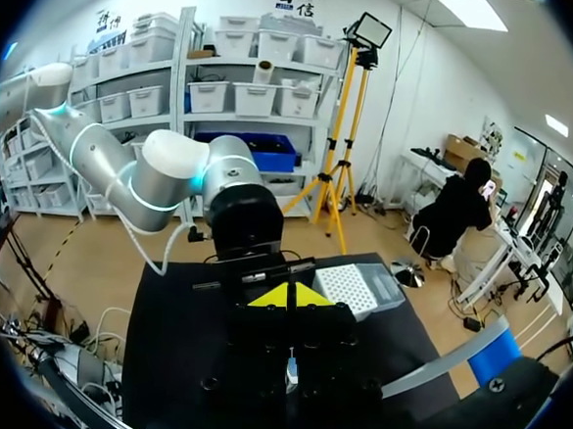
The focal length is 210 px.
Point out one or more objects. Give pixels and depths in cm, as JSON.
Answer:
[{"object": "white tip box", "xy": [361, 284], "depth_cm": 42.3}]

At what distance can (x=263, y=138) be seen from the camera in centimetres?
188.9

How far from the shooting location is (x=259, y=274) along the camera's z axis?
197 millimetres

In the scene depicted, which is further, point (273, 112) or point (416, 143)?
point (416, 143)

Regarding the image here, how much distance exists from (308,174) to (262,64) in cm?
96.3

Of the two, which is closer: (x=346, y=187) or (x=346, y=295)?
(x=346, y=295)

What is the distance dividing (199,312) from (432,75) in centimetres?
308.7

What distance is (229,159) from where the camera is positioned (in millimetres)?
289

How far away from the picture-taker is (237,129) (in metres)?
1.860

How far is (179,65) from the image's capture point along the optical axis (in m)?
0.997

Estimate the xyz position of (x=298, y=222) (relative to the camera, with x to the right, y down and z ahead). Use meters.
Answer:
(0.113, 0.080, 1.995)

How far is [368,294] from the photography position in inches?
15.84

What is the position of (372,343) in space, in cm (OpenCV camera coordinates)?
(18.5, 28.3, 35.9)

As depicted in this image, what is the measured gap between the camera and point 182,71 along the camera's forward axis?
40.39 inches

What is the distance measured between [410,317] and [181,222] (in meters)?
1.865

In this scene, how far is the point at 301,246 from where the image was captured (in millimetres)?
1742

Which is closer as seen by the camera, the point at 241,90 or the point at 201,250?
the point at 241,90

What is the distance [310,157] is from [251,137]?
62.0 centimetres
